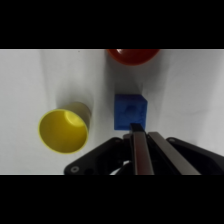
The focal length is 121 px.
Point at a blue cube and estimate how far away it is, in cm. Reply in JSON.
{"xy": [131, 111], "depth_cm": 21.7}
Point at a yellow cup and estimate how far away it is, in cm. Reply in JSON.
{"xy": [64, 130], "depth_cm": 25.2}
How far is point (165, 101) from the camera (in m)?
0.259
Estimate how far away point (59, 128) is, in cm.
24.2
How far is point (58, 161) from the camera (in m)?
0.312
